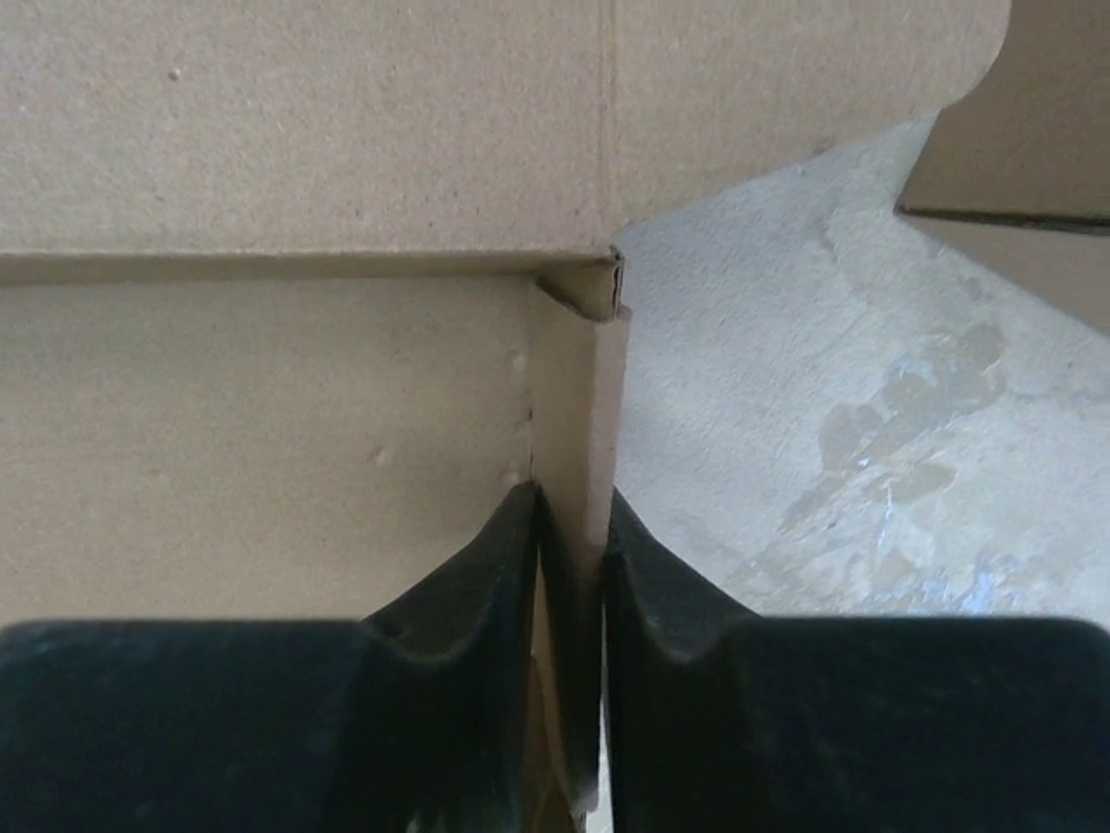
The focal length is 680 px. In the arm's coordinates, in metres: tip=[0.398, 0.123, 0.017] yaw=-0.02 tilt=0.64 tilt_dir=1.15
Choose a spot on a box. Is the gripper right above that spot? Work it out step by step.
Box: at (1008, 183)
Going straight down, the gripper lands at: (555, 489)
Error right in the image ≈ 0.083 m
Error up in the image ≈ 0.066 m
Image right, in the arm's axes = (cos(yaw), sin(yaw)) = (cos(-0.02), sin(-0.02)) = (1.000, -0.020)
Image up, in the arm's axes = (-sin(yaw), cos(yaw)) = (0.020, 1.000)
Move = error right × image right + error up × image up = 0.083 × (1.000, -0.020) + 0.066 × (0.020, 1.000) = (0.084, 0.064) m
New position = tip + move = (0.398, 0.123) + (0.084, 0.064) = (0.482, 0.187) m
Length of the move = √(0.084² + 0.064²) = 0.106 m
Lined up (within 0.02 m)? 0.106 ≥ 0.02, so no
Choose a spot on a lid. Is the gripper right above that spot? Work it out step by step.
Lid: at (205, 125)
Going straight down, the gripper lands at: (555, 489)
Error right in the image ≈ -0.052 m
Error up in the image ≈ 0.069 m
Image right, in the arm's axes = (cos(yaw), sin(yaw)) = (cos(-0.02), sin(-0.02)) = (1.000, -0.020)
Image up, in the arm's axes = (-sin(yaw), cos(yaw)) = (0.020, 1.000)
Move = error right × image right + error up × image up = -0.052 × (1.000, -0.020) + 0.069 × (0.020, 1.000) = (-0.051, 0.070) m
New position = tip + move = (0.398, 0.123) + (-0.051, 0.070) = (0.347, 0.193) m
Length of the move = √((-0.051)² + 0.070²) = 0.087 m
Lined up (within 0.02 m)? 0.087 ≥ 0.02, so no
